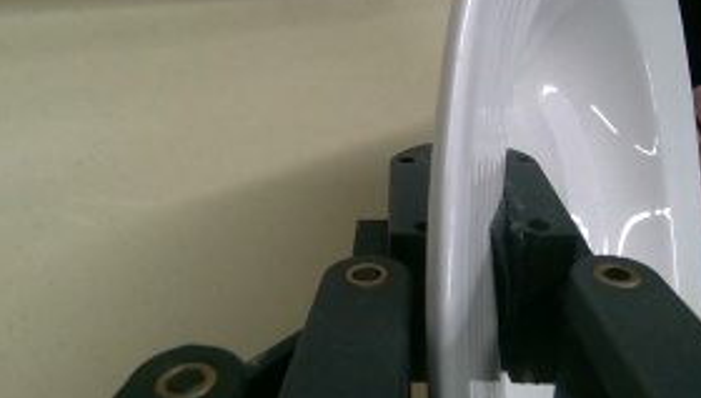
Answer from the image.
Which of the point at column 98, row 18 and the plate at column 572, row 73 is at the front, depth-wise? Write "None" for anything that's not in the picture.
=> The point at column 98, row 18 and the plate at column 572, row 73 differ in depth, and the closer of them is the point at column 98, row 18.
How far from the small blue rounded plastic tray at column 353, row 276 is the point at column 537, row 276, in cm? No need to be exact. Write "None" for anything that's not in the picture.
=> None
